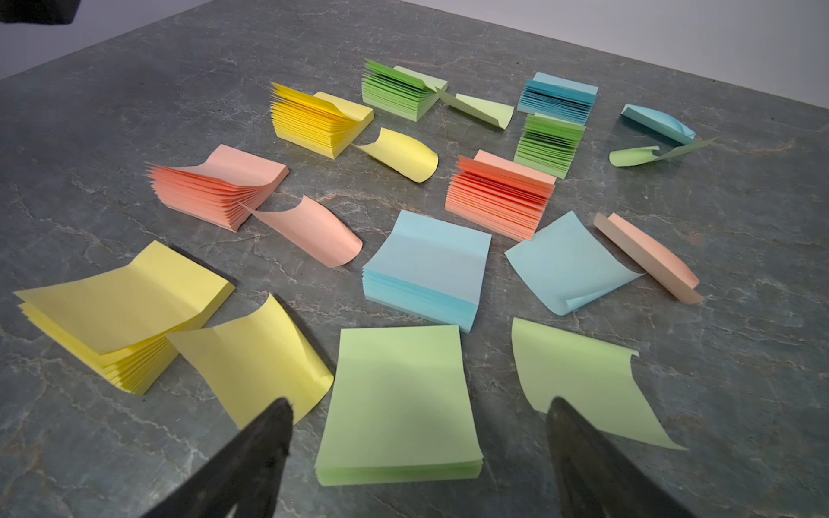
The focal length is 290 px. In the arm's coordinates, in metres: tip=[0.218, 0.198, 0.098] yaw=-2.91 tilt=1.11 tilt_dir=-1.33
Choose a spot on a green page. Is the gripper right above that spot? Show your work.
Green page: at (578, 376)
Going straight down, the gripper lands at: (419, 443)
Error right in the image ~ 0.097 m
Error up in the image ~ 0.035 m
Image right, in the arm's axes = (cos(yaw), sin(yaw)) = (cos(-2.91), sin(-2.91)) = (-0.973, -0.230)
Image up, in the arm's axes = (-sin(yaw), cos(yaw)) = (0.230, -0.973)
Move = error right * image right + error up * image up = 0.097 * (-0.973, -0.230) + 0.035 * (0.230, -0.973) = (-0.086, -0.056) m
Target = tip + move = (0.218, 0.198) + (-0.086, -0.056) = (0.132, 0.142) m
Length of the move = sqrt((-0.086)**2 + (-0.056)**2) = 0.103 m
Lined up (within 0.02 m)? 0.103 >= 0.02, so no
